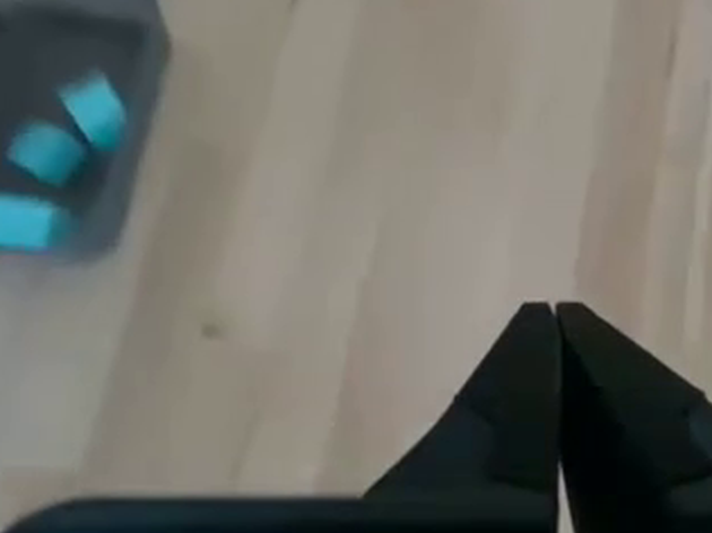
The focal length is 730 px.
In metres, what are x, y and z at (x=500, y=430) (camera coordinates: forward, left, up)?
(0.065, -0.013, -0.015)

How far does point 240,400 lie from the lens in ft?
1.597

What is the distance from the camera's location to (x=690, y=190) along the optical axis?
0.506 meters

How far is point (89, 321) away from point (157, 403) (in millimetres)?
69

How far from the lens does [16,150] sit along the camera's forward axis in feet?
1.657

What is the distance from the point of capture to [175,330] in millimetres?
496

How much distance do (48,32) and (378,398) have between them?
34.3 cm

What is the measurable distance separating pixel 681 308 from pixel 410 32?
11.10 inches

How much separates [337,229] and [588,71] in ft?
0.734

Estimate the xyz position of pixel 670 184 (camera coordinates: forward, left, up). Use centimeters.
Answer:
(50.7, -23.1, 6.0)

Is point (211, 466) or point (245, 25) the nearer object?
point (211, 466)

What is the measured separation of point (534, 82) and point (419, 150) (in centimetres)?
10.3

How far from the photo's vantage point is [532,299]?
494mm

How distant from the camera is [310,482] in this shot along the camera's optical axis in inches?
18.75

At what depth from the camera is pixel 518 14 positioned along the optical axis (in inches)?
21.06

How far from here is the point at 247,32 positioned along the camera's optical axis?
0.536m

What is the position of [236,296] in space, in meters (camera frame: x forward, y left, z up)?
(0.499, 0.076, -0.019)

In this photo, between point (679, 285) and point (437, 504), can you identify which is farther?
point (679, 285)

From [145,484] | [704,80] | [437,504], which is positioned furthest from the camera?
[704,80]

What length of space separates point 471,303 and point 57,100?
31.5 centimetres

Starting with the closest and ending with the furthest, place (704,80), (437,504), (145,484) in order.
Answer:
1. (437,504)
2. (145,484)
3. (704,80)

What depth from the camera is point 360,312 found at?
495mm
